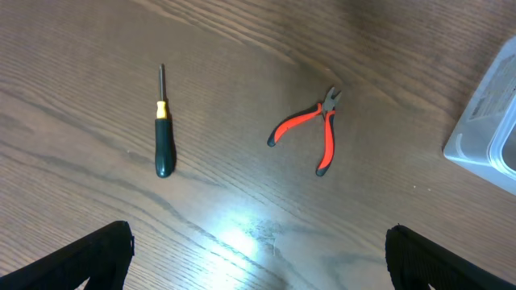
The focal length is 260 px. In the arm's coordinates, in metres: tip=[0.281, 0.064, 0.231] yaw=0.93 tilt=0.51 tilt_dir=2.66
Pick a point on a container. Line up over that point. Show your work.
Container: at (480, 145)
Spot straight below the gripper: (274, 179)
Gap right in the picture ≈ 0.199 m
Gap up in the picture ≈ 0.043 m
Picture right, in the arm's axes = (cos(yaw), sin(yaw)) = (cos(0.93), sin(0.93)) = (0.598, 0.802)
Picture up, in the arm's axes = (-sin(yaw), cos(yaw)) = (-0.802, 0.598)
Move = gap right × picture right + gap up × picture up = 0.199 × (0.598, 0.802) + 0.043 × (-0.802, 0.598) = (0.085, 0.185) m
Goal = tip + move = (0.281, 0.064) + (0.085, 0.185) = (0.366, 0.249) m
Length of the move = √(0.085² + 0.185²) = 0.204 m
Lined up before the move (within 0.02 m)? 0.204 ≥ 0.02, so no
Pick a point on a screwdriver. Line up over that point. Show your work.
Screwdriver: at (165, 148)
Spot straight below the gripper: (274, 179)
Gap right in the picture ≈ -0.139 m
Gap up in the picture ≈ 0.038 m
Picture right, in the arm's axes = (cos(yaw), sin(yaw)) = (cos(0.93), sin(0.93)) = (0.598, 0.802)
Picture up, in the arm's axes = (-sin(yaw), cos(yaw)) = (-0.802, 0.598)
Move = gap right × picture right + gap up × picture up = -0.139 × (0.598, 0.802) + 0.038 × (-0.802, 0.598) = (-0.114, -0.089) m
Goal = tip + move = (0.281, 0.064) + (-0.114, -0.089) = (0.167, -0.025) m
Length of the move = √((-0.114)² + (-0.089)²) = 0.145 m
Lined up before the move (within 0.02 m)? 0.145 ≥ 0.02, so no
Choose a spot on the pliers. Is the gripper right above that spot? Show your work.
Pliers: at (323, 109)
Spot straight below the gripper: (274, 179)
Gap right in the picture ≈ 0.061 m
Gap up in the picture ≈ 0.090 m
Picture right, in the arm's axes = (cos(yaw), sin(yaw)) = (cos(0.93), sin(0.93)) = (0.598, 0.802)
Picture up, in the arm's axes = (-sin(yaw), cos(yaw)) = (-0.802, 0.598)
Move = gap right × picture right + gap up × picture up = 0.061 × (0.598, 0.802) + 0.090 × (-0.802, 0.598) = (-0.036, 0.103) m
Goal = tip + move = (0.281, 0.064) + (-0.036, 0.103) = (0.245, 0.167) m
Length of the move = √((-0.036)² + 0.103²) = 0.109 m
Lined up (within 0.02 m)? 0.109 ≥ 0.02, so no
